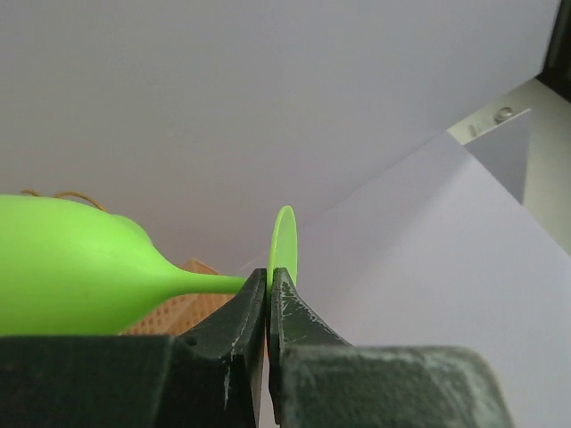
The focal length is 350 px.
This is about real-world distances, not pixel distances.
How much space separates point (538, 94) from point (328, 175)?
79.37 inches

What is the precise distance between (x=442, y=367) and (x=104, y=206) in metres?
0.779

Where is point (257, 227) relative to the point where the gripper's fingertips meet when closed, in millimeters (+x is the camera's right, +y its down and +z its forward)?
(-83, 5, 828)

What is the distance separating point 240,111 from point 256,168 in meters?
0.163

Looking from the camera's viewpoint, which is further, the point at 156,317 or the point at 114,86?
the point at 156,317

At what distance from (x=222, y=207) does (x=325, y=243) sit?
12.95 inches

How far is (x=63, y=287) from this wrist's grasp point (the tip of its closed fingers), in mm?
84

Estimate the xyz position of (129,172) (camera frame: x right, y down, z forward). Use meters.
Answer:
(-0.310, -0.086, 0.669)

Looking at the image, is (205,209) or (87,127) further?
(205,209)

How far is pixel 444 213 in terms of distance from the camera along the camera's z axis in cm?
89.3

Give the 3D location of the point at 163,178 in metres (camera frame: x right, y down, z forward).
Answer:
(-0.260, -0.079, 0.714)

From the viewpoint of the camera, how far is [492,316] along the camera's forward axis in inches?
30.45

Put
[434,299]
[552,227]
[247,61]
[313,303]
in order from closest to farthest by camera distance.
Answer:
[247,61] → [434,299] → [313,303] → [552,227]

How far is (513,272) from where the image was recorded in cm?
78.4

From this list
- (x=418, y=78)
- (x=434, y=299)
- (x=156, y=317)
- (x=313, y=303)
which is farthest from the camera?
(x=313, y=303)

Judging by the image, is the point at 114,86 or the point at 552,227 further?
the point at 552,227

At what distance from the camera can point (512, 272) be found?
785mm

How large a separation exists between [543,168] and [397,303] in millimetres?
1700

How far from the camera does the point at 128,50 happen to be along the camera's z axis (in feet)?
1.664

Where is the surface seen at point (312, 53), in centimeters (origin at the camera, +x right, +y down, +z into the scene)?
(4.1, -29.6, 62.7)

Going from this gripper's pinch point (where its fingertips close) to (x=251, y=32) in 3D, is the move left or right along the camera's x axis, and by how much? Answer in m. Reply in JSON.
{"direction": "left", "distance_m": 0.054}

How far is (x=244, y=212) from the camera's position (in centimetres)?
90.2

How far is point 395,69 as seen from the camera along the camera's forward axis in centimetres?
72.9

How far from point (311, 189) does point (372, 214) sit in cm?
19.2

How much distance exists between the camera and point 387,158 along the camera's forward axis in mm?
963

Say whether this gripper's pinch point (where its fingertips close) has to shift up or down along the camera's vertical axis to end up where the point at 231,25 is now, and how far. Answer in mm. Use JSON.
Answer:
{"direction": "up", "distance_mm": 323}

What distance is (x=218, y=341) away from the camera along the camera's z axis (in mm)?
75
